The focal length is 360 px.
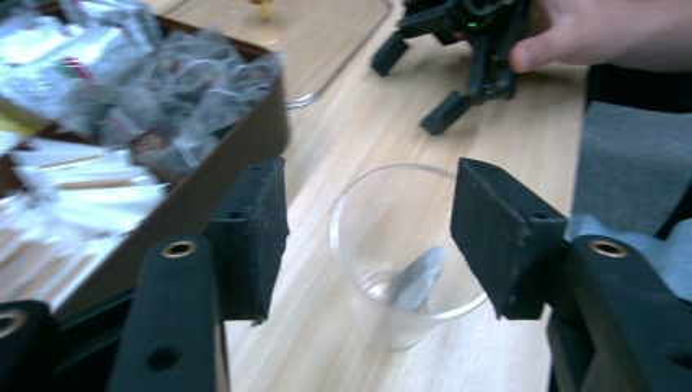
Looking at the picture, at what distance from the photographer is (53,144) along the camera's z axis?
22.3 centimetres

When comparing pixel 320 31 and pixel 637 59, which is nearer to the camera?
pixel 637 59

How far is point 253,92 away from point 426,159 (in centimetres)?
14.4

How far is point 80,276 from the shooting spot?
0.172 meters

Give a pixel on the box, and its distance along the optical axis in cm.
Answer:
(221,175), 22.5 cm

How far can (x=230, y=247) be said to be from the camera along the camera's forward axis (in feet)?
0.251

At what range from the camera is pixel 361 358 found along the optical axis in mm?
204

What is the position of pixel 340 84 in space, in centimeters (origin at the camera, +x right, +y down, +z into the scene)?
(-0.6, -11.0, 34.8)

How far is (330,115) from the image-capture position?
0.322 meters

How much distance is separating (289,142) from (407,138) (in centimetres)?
10.1

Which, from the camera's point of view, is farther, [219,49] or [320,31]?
[320,31]

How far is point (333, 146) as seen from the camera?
0.299 m

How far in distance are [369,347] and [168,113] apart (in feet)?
0.636

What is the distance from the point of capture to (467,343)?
0.682ft

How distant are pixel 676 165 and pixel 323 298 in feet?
4.356

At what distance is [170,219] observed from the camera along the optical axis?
197 millimetres

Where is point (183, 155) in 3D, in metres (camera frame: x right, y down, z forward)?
(-0.099, -0.025, 0.215)

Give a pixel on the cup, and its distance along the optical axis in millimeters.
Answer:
[405,249], 212 millimeters

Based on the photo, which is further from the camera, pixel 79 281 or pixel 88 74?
pixel 88 74
